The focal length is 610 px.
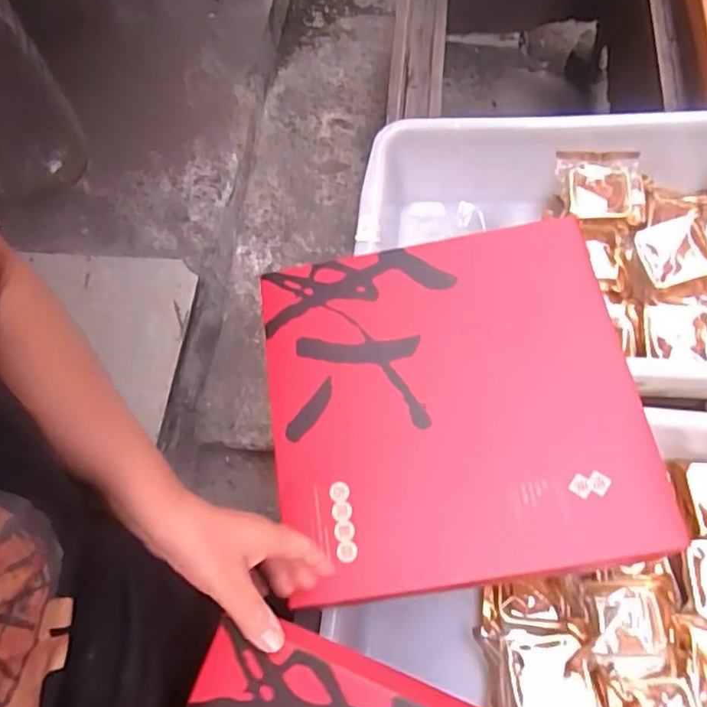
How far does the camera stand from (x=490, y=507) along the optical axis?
1.814ft

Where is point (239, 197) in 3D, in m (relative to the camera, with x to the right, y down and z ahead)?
(-0.280, -0.386, 1.504)

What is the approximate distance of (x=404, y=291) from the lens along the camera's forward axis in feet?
2.13

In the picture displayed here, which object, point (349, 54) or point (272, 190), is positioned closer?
point (272, 190)

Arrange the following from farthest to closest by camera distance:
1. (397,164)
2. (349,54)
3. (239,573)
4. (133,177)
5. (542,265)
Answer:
(349,54) > (133,177) > (397,164) > (542,265) > (239,573)

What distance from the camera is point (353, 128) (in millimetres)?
1647

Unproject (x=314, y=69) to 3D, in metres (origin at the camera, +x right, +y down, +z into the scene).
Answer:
(-0.115, -0.828, 1.780)

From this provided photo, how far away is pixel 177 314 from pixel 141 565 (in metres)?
0.85

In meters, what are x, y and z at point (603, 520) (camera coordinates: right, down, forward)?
(0.219, 0.146, 0.530)

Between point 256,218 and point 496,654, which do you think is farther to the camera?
point 256,218

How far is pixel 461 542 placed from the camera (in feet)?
1.79

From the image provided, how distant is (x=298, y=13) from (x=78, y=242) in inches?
42.17

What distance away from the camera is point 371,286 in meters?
0.66

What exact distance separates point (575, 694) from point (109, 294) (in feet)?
3.41

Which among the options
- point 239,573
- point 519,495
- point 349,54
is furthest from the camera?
point 349,54

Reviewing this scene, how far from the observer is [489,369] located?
1.978 feet

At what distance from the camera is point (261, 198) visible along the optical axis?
61.59 inches

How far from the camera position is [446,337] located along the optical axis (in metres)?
0.62

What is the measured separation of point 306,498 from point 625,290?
1.699 feet

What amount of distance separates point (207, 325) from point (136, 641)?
1014 millimetres

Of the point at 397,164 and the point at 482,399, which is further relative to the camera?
the point at 397,164

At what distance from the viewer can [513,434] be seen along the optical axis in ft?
1.88

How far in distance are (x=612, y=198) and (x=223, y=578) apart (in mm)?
709
